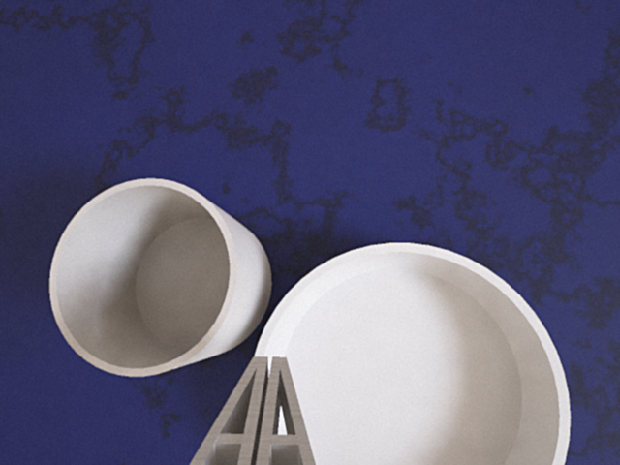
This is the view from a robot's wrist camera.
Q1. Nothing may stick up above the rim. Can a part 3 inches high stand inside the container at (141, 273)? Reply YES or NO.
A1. NO.

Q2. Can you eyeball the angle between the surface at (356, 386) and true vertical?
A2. 90 deg.

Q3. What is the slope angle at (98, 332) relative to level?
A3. 90 deg.

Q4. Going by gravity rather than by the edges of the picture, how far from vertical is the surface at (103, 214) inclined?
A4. 0 deg.

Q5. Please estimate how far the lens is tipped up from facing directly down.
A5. 12 deg.

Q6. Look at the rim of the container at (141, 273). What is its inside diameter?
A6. 2 inches.

